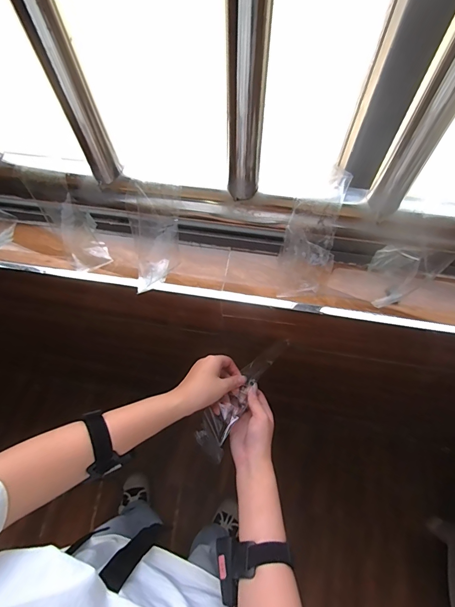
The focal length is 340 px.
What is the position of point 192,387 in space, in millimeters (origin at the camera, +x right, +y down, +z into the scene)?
(-47, 115, 463)

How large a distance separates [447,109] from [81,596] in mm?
474

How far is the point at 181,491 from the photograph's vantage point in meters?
1.268

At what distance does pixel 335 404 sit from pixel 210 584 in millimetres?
951

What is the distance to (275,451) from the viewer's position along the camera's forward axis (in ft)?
4.460

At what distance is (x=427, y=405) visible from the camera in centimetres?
121.1

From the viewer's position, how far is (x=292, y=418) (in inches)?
53.25

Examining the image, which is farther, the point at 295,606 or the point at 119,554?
the point at 119,554

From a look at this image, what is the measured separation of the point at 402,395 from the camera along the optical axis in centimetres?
125.3

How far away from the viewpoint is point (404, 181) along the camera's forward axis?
28.8cm

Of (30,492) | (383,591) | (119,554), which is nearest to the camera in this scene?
(30,492)

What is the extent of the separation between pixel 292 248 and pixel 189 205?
4.50 inches

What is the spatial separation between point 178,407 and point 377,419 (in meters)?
1.100

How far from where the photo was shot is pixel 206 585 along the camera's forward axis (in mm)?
492

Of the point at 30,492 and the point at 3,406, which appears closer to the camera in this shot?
the point at 30,492

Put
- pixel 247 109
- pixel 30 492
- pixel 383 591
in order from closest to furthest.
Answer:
pixel 247 109
pixel 30 492
pixel 383 591

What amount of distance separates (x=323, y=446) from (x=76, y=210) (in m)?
1.256

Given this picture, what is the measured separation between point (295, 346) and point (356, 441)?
3.023 ft

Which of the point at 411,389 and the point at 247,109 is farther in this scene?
the point at 411,389

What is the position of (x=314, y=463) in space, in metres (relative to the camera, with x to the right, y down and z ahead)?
(0.339, 0.626, 1.329)

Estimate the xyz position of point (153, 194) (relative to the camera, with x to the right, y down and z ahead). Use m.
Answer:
(-0.074, -0.109, 0.342)

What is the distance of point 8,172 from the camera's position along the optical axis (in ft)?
1.162

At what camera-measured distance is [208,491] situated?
49.13 inches
